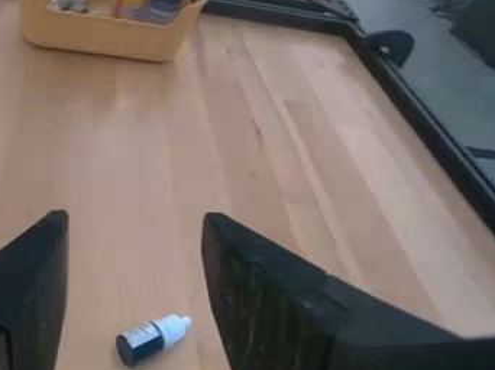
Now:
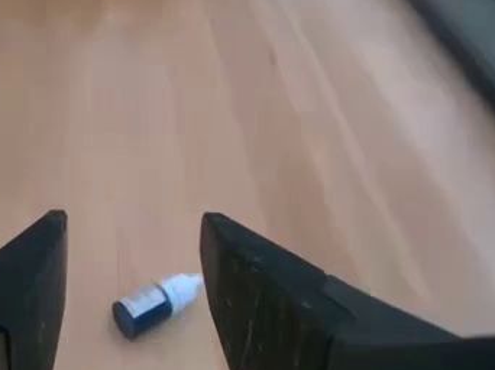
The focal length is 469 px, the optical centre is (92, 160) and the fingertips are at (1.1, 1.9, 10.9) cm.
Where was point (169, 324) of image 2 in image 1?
[162, 356]
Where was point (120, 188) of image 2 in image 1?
[125, 242]
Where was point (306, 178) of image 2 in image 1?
[284, 239]
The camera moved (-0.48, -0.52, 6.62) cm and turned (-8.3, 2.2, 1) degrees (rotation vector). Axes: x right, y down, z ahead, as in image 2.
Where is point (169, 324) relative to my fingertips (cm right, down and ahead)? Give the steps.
Match in image 1: (162, 356)
Lens distortion: small
Corrected for the turn = (162, 356) rotated by (8.3, -2.2, -1) degrees = (143, 278)
Parallax in y = 278 - 324 = -46 px
Pixels from centre = 278 - 160 = 118 px
Depth = (focal length * move down - pixels from centre * move ahead) / parallax = (469 * (-0.52) - 118 * 6.62) / (-46) = (-243.88 - 781.16) / (-46) = -1025.04 / (-46) = 22.3 cm
Right of the camera = (x - centre x) * depth / focal length = (169 - 92) * 22.3 / 469 = 3.7 cm
Down from the camera = (y - centre y) * depth / focal length = (324 - 160) * 22.3 / 469 = 7.8 cm
Offset = (right, down, depth) - fingertips = (3.7, 7.8, 22.3) - (1.1, 1.9, 10.9) = (2.6, 5.9, 11.4) cm
Between the fingers? no
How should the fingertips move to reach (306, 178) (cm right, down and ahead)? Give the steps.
Match in image 1: (284, 239)
Lens distortion: small
Corrected for the turn = (284, 239) rotated by (8.3, -2.2, -1) degrees = (262, 167)
Parallax in x = 262 - 306 = -44 px
Pixels from centre = 262 - 92 = 170 px
Depth = (focal length * move right - pixels from centre * move ahead) / parallax = (469 * (-0.48) - 170 * 6.62) / (-44) = (-225.12 - 1125.4) / (-44) = -1350.52 / (-44) = 30.7 cm
Right of the camera = (x - centre x) * depth / focal length = (306 - 92) * 30.7 / 469 = 14.0 cm
Down from the camera = (y - centre y) * depth / focal length = (178 - 160) * 30.7 / 469 = 1.2 cm
Offset = (right, down, depth) - fingertips = (14.0, 1.2, 30.7) - (1.1, 1.9, 10.9) = (12.9, -0.7, 19.8) cm
Between the fingers? no
